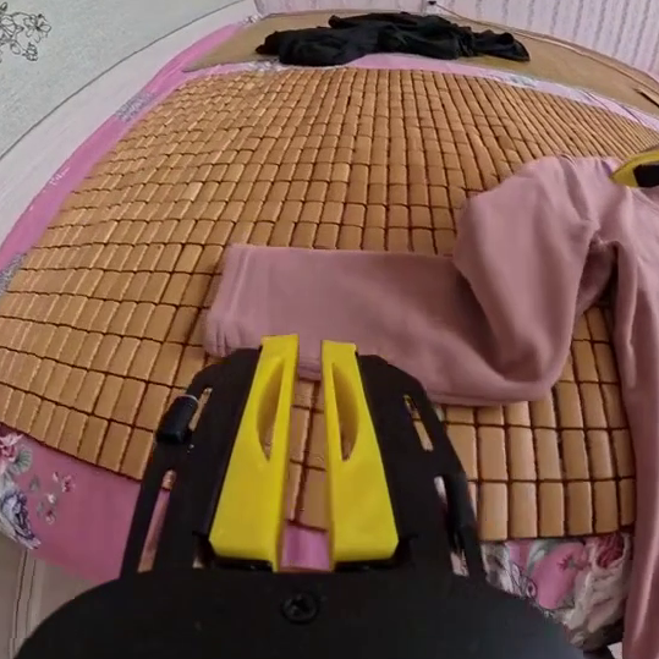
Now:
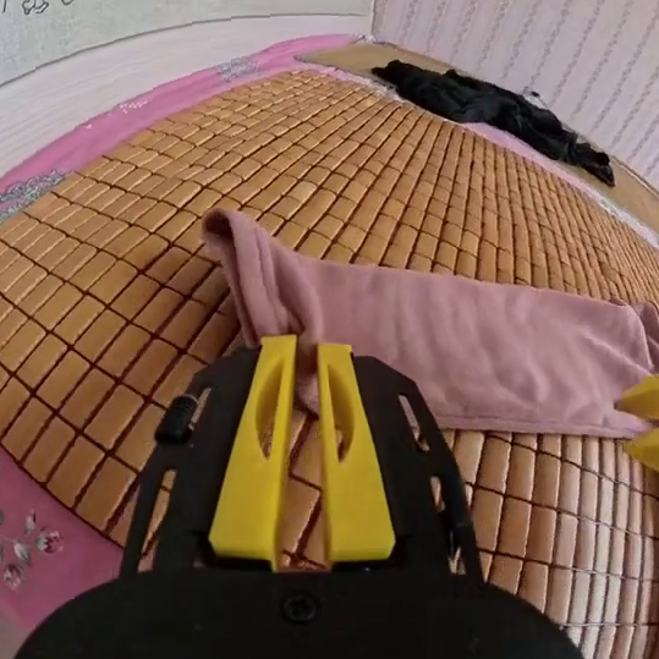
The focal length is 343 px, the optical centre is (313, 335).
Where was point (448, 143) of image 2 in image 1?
[326, 90]
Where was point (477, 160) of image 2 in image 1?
[356, 94]
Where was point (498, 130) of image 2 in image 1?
[383, 54]
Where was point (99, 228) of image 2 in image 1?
[59, 279]
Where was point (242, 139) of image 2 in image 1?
[143, 169]
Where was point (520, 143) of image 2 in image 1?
[408, 58]
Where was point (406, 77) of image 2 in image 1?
[282, 45]
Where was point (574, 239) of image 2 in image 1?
[463, 125]
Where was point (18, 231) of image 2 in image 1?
[8, 305]
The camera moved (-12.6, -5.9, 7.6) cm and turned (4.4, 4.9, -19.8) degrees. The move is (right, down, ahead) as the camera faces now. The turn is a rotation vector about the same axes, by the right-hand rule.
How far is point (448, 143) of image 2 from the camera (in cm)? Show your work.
Match in image 1: (326, 90)
Lens distortion: too large to triangulate
Depth by eye ≈ 58.3 cm
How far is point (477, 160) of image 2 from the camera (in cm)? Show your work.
Match in image 1: (356, 94)
Lens distortion: too large to triangulate
Depth by eye ≈ 56.2 cm
